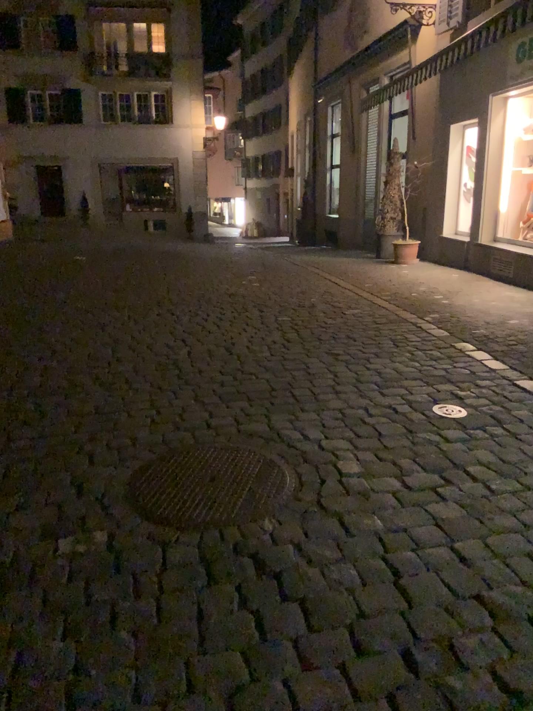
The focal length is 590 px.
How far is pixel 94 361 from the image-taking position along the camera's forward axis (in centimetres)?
427

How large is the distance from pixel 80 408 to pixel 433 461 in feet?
6.41

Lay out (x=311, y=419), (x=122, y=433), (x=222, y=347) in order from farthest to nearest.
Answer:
(x=222, y=347), (x=311, y=419), (x=122, y=433)

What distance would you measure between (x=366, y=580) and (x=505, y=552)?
0.54 m

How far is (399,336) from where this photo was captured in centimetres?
496

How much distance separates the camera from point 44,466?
2693mm

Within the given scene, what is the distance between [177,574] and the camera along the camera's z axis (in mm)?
1979

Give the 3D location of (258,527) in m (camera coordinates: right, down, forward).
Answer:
(-0.03, 0.68, 2.22)

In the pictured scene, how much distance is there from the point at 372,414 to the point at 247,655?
1.87m

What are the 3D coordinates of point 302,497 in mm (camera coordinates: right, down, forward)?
(155, 621, 2439)

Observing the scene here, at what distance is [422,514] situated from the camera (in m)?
2.35

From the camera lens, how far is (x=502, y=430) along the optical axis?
3.15 m

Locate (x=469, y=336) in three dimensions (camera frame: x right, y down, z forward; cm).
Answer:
(170, -10, 490)

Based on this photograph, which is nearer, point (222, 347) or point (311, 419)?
point (311, 419)

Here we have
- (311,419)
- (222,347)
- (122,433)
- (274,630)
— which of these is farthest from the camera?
(222,347)

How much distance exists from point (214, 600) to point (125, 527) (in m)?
0.52

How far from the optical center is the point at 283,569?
78.6 inches

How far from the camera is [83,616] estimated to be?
5.89 feet

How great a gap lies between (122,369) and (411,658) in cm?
290

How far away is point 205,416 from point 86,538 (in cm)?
120

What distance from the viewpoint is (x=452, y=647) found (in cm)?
170

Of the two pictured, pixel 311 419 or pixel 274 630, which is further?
pixel 311 419
